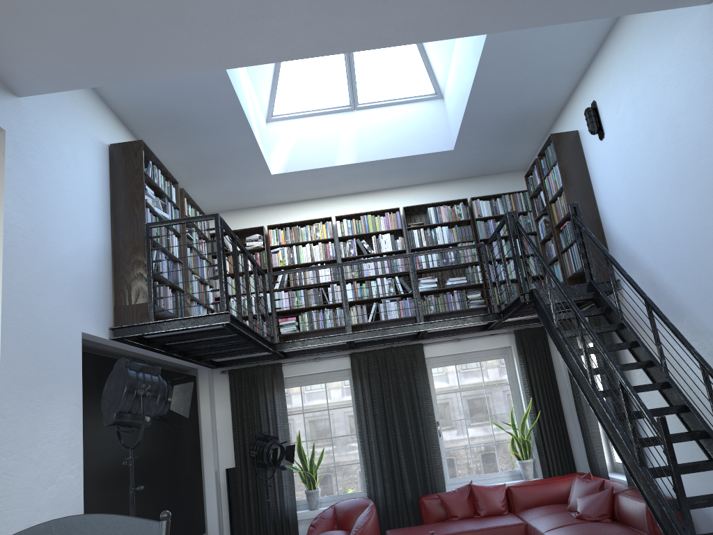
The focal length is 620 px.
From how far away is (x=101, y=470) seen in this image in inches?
183

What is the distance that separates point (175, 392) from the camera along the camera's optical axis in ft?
11.9

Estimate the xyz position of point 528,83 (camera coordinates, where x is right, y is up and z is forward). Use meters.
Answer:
(1.71, 1.58, 6.13)

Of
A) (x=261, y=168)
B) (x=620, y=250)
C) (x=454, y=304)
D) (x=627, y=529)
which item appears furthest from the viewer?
(x=454, y=304)

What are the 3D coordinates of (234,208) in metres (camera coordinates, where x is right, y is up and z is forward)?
(-1.66, 0.46, 8.40)

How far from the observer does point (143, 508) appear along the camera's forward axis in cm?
535

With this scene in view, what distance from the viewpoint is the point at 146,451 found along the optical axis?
18.3ft

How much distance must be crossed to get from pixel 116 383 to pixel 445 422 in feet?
16.8

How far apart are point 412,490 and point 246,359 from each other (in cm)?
257

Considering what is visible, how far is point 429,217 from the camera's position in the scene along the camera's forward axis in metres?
8.08

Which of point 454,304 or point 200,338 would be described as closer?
point 200,338

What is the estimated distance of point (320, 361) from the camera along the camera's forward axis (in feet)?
25.8

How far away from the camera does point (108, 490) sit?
4.73 metres

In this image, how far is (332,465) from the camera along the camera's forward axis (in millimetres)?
7658

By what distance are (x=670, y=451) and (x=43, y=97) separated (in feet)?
15.1

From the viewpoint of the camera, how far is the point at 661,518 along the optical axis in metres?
3.78

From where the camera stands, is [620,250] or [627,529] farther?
[620,250]

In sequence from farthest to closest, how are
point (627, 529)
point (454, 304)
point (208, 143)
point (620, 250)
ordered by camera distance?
point (454, 304), point (208, 143), point (620, 250), point (627, 529)

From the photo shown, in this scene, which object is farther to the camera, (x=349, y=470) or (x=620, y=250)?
(x=349, y=470)

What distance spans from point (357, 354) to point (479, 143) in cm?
301

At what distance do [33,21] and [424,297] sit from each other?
5533 millimetres

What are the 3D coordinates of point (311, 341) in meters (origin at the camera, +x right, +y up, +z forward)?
(-0.51, -1.12, 7.02)

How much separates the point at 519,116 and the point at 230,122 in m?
3.14
